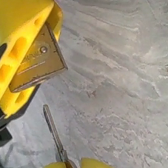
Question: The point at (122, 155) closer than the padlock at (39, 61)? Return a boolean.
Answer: false

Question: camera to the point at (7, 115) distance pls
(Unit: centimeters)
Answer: 15.2 centimeters

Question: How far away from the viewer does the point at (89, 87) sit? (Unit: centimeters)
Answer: 18.8 centimeters

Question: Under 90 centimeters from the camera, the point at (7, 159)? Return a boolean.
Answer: true

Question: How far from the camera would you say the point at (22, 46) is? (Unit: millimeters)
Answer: 130 millimeters

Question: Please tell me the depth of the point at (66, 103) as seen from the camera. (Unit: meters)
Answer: 0.223 meters

